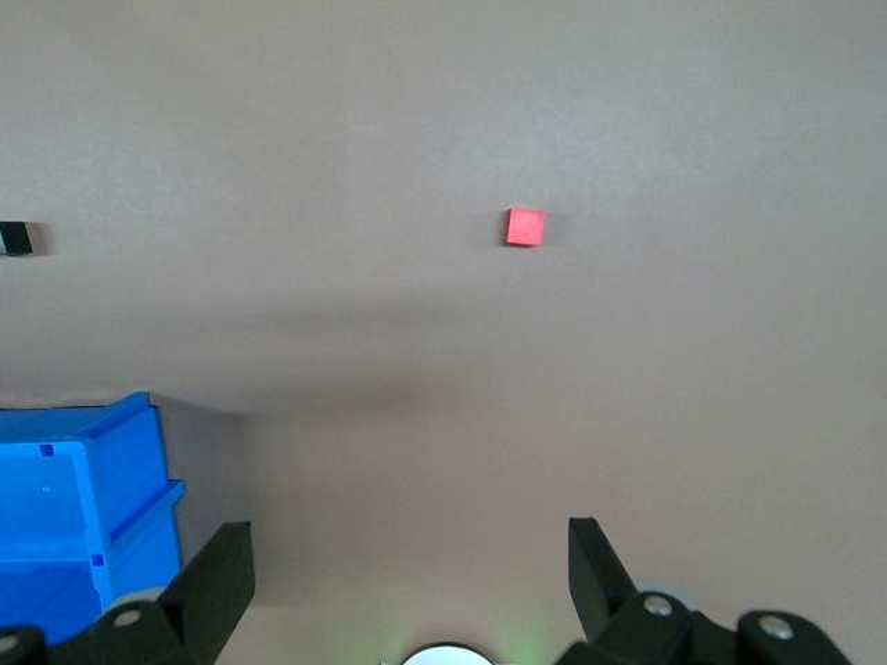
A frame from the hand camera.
How wide does the hand have to open to take the red cube at (525,225)? Answer in mm. Leave out the unit.
42
distance camera the black cube at (13,240)
Answer in mm. Leave out the unit.
590
So how far away from us is the red cube at (525,225) in this picture? Answer in mm. Leave out the unit.
554
